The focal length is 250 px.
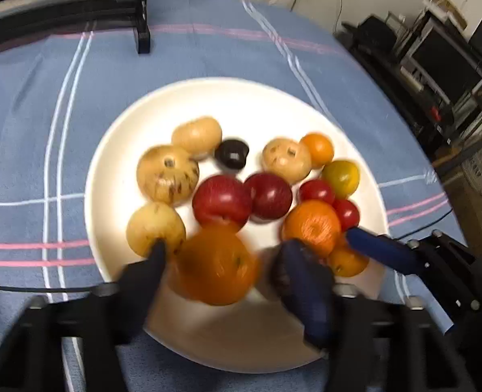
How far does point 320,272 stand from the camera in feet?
0.323

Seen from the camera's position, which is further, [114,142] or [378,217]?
[378,217]

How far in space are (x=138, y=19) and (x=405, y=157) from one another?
44.3 cm

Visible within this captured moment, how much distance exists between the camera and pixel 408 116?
0.786 meters

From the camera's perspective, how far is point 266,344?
0.472 ft

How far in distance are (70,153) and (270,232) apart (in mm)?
184

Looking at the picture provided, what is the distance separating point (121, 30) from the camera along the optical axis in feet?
0.943

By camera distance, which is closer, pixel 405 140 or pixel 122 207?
pixel 122 207

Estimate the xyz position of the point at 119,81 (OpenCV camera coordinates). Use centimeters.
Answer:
(-13.7, -12.8, 23.6)

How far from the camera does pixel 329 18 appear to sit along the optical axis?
3.134 ft

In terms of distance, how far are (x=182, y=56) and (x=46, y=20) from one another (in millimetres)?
221

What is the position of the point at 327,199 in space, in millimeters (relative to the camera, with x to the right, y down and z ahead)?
(73, 4, 201)

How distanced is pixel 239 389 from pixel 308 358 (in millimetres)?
54

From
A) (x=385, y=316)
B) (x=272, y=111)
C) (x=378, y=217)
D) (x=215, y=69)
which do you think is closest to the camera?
(x=385, y=316)

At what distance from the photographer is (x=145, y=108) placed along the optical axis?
185mm

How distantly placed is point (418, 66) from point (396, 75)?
477 millimetres

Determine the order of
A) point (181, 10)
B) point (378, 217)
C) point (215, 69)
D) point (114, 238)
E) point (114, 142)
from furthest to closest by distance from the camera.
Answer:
point (181, 10), point (215, 69), point (378, 217), point (114, 142), point (114, 238)

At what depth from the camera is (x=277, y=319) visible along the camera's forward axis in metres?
0.165

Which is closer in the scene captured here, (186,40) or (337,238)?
(337,238)

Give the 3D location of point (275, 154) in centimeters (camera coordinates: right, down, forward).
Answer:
(2.9, -3.4, 20.3)

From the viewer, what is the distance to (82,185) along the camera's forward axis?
168 mm

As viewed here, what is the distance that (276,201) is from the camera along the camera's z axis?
179 mm

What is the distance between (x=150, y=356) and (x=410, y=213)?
31.8 centimetres
